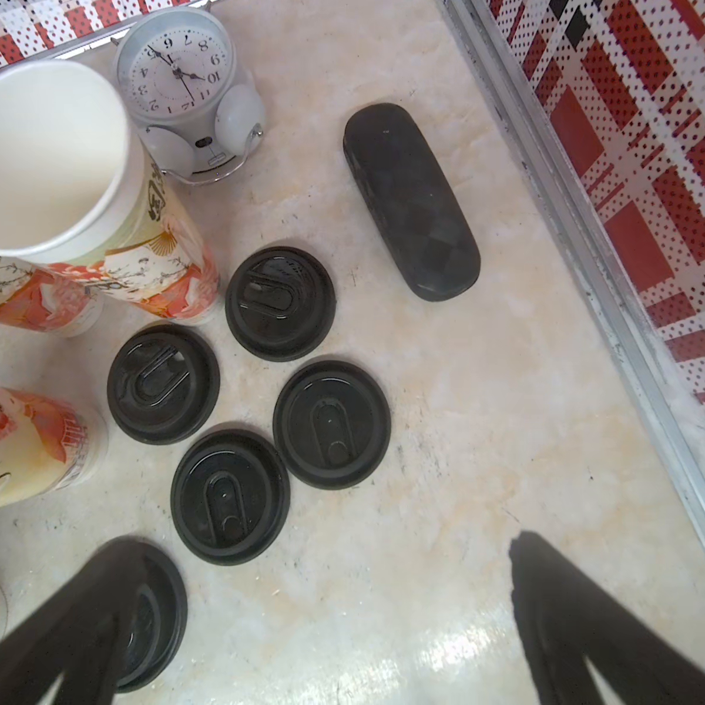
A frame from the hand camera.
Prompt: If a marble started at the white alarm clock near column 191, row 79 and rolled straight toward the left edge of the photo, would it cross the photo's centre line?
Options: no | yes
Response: no

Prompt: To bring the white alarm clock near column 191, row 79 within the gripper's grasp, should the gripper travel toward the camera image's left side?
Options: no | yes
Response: yes

